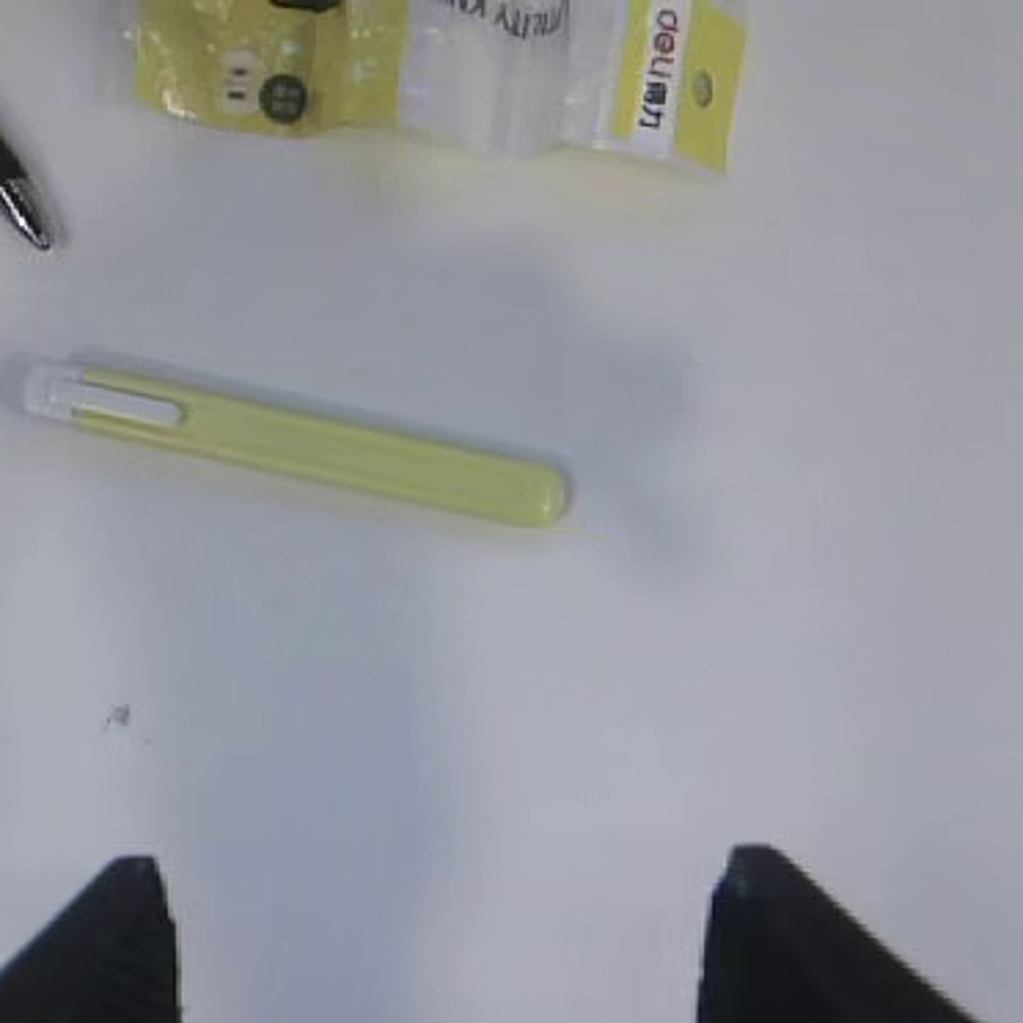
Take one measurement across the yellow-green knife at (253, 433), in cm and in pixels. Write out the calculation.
Actual size ≈ 12.9 cm
Edges: (27, 384), (567, 503)
Apparent size = sqrt((567 - 27)^2 + (503 - 384)^2) = 553 px
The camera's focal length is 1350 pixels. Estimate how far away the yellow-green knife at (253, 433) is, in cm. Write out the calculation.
Depth = focal length * actual size / apparent size = 1350 * 12.9 / 553 = 31.5 cm
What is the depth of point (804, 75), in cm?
31.2
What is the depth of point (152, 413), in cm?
31.2
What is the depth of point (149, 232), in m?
0.324
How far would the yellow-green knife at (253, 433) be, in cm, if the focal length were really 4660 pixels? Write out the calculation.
Depth = focal length * actual size / apparent size = 4660 * 12.9 / 553 = 108.7 cm
